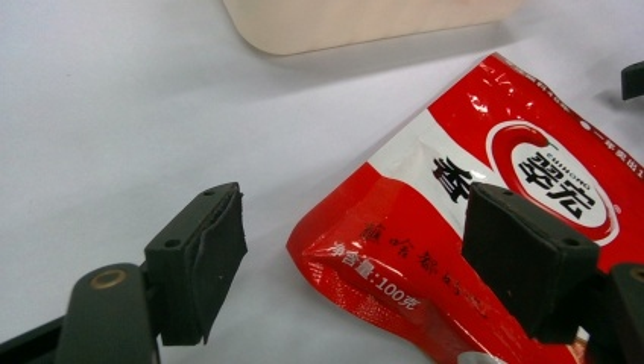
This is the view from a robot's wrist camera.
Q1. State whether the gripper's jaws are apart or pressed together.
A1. They are apart.

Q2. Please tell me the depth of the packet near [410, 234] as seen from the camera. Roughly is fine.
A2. 137 mm.

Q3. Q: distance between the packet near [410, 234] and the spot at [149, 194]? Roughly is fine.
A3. 108 mm.

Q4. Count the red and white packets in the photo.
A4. There is one red and white packet.

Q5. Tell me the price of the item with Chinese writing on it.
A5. Can't tell from the photo.

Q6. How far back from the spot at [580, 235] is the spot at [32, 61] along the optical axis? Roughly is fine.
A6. 69 mm.

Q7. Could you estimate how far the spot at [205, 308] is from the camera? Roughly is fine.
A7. 69 mm.

